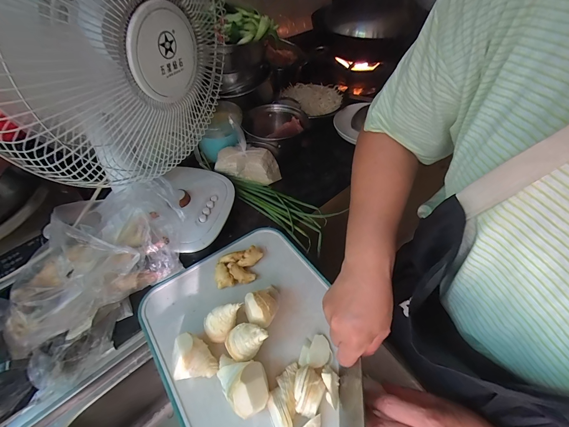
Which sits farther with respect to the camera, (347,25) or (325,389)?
(347,25)

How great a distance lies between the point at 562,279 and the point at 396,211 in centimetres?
17.0

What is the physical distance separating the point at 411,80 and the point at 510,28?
0.336 ft

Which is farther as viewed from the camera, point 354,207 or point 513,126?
point 354,207

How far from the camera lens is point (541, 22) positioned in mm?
163

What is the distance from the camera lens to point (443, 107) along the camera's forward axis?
257mm

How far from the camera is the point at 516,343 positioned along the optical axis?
0.606ft

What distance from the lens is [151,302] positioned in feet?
1.464

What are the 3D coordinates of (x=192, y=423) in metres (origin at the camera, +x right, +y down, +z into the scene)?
(-0.113, 0.258, 0.340)

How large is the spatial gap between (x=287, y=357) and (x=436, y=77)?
1.241ft

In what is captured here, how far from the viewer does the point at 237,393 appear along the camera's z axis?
12.52 inches

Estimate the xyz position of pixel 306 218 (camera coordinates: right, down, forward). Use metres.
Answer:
(0.044, 0.010, 0.560)

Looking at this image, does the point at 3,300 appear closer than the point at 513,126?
No

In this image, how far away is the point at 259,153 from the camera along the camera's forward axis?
0.599 meters

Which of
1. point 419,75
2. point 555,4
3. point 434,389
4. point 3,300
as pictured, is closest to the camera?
point 555,4

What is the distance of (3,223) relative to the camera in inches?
17.77

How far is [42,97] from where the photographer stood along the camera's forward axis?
0.957ft

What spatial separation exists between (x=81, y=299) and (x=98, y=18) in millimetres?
350

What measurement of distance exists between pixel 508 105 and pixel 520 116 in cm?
1.3

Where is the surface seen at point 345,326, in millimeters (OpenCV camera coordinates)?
(66, 123, 300)

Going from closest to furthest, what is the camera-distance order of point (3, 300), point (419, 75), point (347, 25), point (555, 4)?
point (555, 4)
point (419, 75)
point (3, 300)
point (347, 25)

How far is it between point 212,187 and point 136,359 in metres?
0.318

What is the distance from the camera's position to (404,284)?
1.223ft
